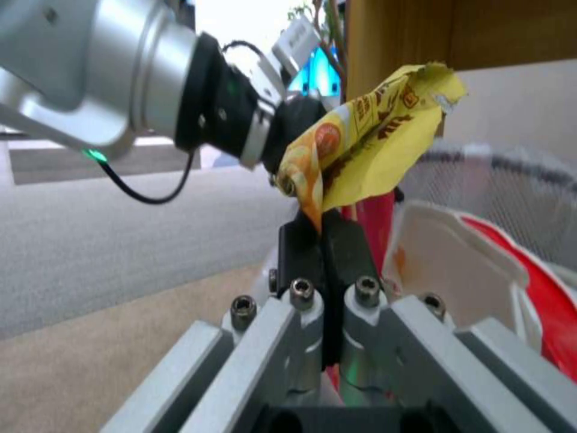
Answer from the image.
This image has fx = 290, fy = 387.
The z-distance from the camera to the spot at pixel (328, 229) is 4.8 in.
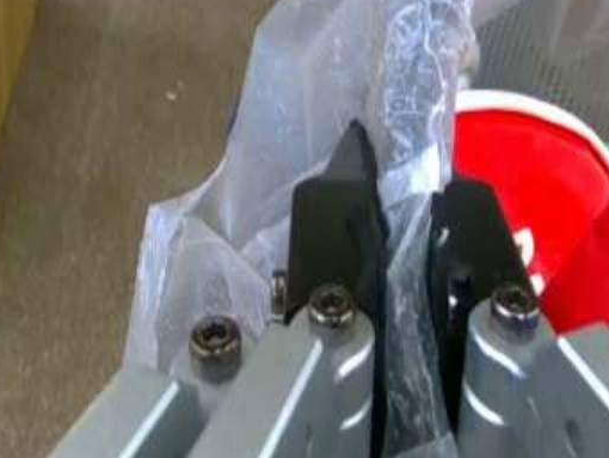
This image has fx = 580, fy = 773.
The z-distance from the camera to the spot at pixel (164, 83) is 27.4 in.
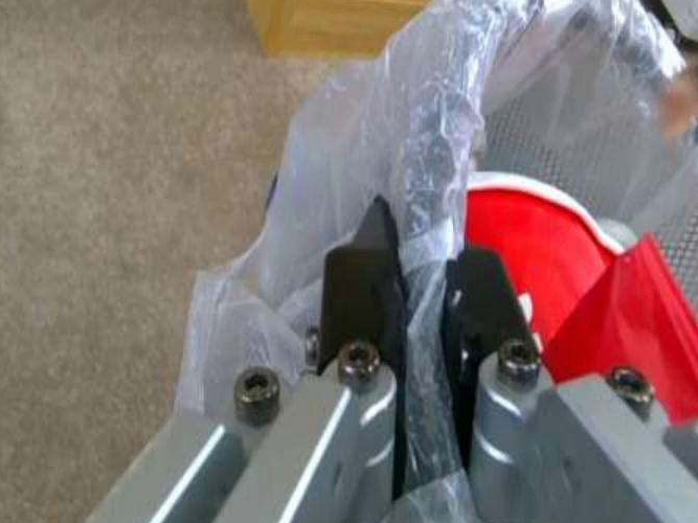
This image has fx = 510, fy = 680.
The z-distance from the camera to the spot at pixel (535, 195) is 6.7 in.
